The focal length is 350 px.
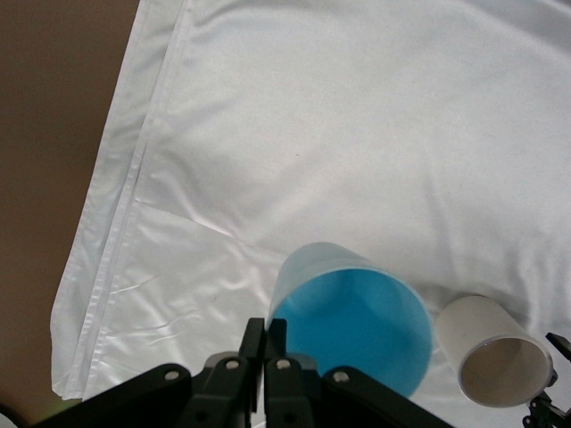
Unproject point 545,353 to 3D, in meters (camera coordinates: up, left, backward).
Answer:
(-0.133, -0.252, -0.336)

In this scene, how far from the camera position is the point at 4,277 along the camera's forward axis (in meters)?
0.458

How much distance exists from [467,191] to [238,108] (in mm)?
270

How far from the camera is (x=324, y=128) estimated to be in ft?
1.229

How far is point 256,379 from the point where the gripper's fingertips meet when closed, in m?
0.032

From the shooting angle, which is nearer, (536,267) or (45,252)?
(536,267)

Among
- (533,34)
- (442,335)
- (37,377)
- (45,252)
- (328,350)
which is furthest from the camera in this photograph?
(37,377)

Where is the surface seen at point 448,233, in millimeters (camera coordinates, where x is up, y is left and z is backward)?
(-18, -187, -402)

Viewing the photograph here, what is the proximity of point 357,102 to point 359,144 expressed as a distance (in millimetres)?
44

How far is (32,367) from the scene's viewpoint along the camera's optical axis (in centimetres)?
50.2

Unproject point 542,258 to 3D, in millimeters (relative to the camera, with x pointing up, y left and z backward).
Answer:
(-48, -300, -404)

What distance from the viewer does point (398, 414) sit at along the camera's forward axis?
92 millimetres

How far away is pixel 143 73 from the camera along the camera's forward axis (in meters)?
0.368

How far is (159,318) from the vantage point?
0.460m

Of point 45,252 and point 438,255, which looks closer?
point 438,255

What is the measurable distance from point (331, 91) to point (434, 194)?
0.162m

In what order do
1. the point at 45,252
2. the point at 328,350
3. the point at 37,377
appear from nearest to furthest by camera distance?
the point at 328,350
the point at 45,252
the point at 37,377

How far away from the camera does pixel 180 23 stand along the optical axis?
351mm

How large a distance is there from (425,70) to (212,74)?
22.0 cm

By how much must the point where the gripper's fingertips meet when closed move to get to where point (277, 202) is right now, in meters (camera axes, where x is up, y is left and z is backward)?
(0.080, 0.002, -0.238)

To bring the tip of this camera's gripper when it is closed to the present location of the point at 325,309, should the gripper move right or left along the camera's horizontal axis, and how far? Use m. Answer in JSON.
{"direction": "right", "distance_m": 0.035}

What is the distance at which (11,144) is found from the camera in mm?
401

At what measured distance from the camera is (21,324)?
0.479 meters

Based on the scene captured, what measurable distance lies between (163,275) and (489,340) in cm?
37.6

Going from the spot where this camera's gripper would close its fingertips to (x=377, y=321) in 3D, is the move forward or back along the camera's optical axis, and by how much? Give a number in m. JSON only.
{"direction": "forward", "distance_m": 0.046}

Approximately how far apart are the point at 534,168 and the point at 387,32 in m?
0.217

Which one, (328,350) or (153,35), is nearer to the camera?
(328,350)
